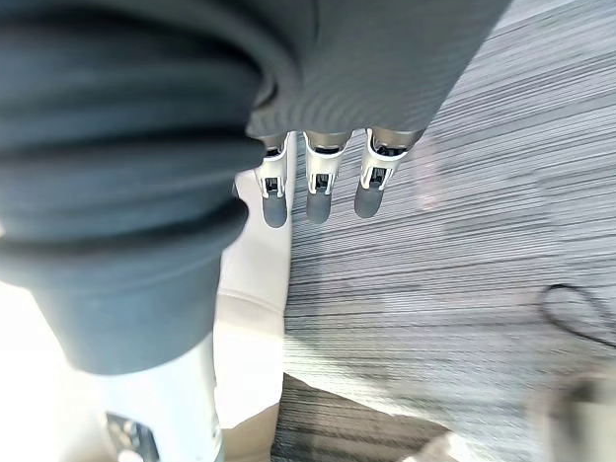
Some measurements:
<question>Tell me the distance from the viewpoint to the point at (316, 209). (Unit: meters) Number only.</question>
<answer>0.177</answer>
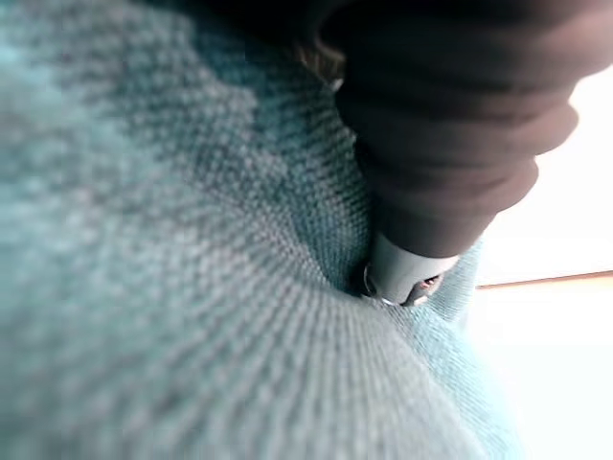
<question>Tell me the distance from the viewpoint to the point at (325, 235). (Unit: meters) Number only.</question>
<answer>0.077</answer>
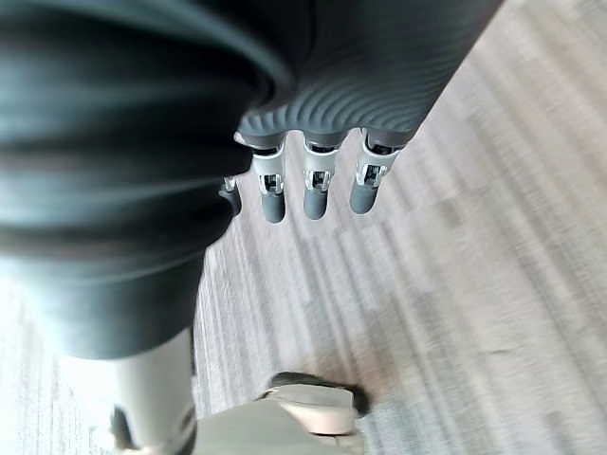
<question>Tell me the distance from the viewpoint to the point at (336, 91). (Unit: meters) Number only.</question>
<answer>0.076</answer>
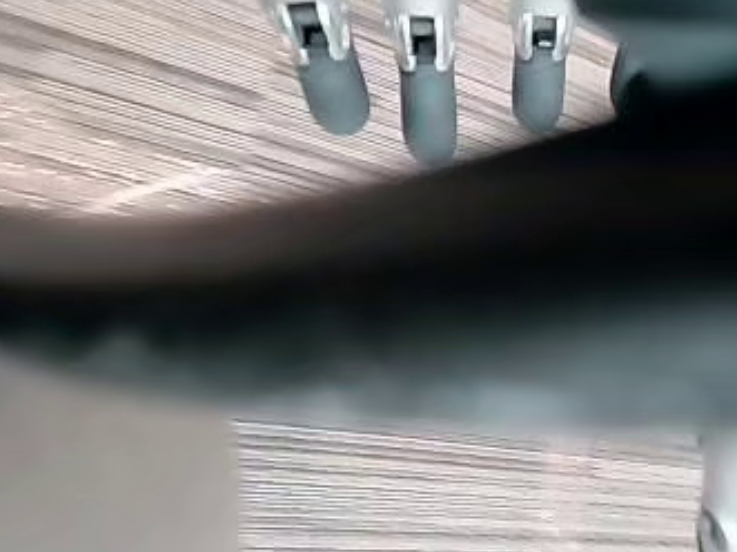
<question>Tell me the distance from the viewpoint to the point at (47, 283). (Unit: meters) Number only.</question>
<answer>0.145</answer>
